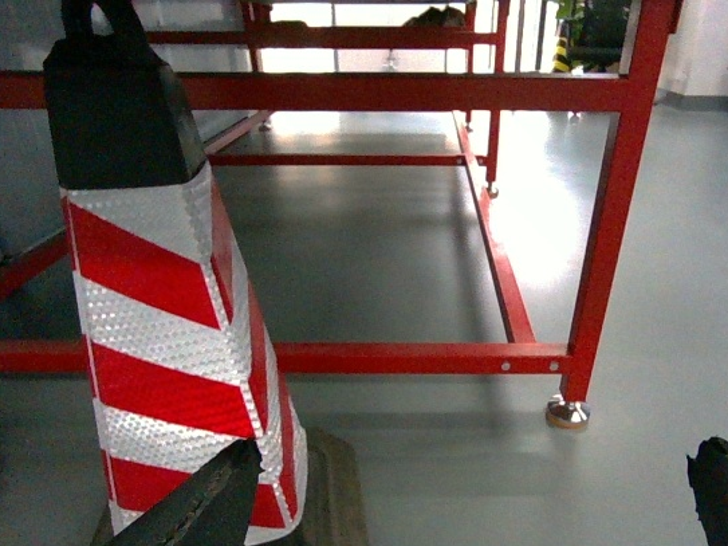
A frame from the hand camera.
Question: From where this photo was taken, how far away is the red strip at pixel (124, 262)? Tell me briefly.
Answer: Approximately 46.8 centimeters.

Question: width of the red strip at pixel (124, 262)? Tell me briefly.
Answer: Somewhere near 5.2 centimeters.

